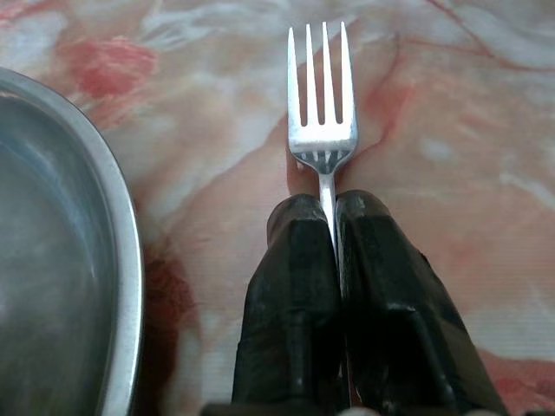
The spot at pixel (427,210) lies at roughly 12 cm from the camera.
The spot at pixel (365,272) lies at roughly 7 cm from the camera.
The spot at pixel (125,50) lies at roughly 17 cm from the camera.
The spot at pixel (433,141) lies at roughly 13 cm from the camera.
The spot at pixel (167,12) lies at roughly 18 cm from the camera.
The spot at pixel (14,180) lies at roughly 12 cm from the camera.
The spot at pixel (271,146) is at a depth of 13 cm.
